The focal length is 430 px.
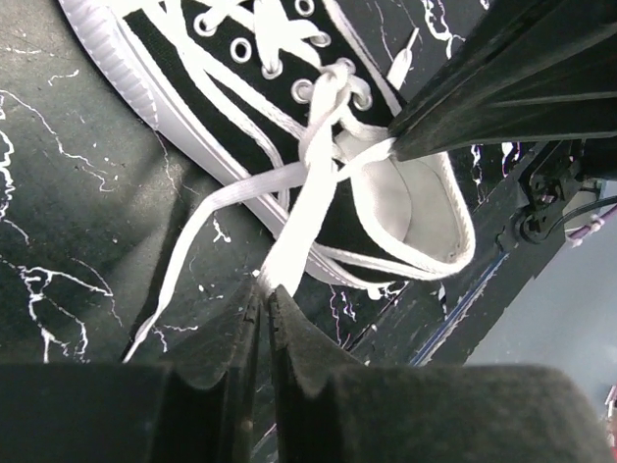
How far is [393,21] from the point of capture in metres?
0.272

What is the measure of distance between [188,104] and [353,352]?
0.123 meters

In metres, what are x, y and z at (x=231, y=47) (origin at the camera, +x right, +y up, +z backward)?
(-0.030, 0.070, -0.159)

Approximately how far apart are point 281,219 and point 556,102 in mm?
120

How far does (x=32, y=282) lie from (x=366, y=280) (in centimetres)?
16.0

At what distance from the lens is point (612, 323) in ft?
2.015

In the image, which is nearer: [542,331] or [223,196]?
[223,196]

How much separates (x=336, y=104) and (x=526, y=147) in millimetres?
297

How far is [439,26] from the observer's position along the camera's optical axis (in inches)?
11.71

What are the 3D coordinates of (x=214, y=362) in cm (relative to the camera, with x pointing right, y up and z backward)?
(-1.7, -2.4, -7.7)

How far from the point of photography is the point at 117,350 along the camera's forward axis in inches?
7.97

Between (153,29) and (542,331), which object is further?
(542,331)

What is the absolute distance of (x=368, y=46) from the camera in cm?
26.3

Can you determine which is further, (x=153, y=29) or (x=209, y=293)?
(x=209, y=293)

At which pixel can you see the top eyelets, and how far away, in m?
(302, 91), 0.162 m

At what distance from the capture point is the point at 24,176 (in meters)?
0.165

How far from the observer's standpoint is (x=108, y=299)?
7.68 inches

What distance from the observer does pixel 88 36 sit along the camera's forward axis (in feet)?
0.508
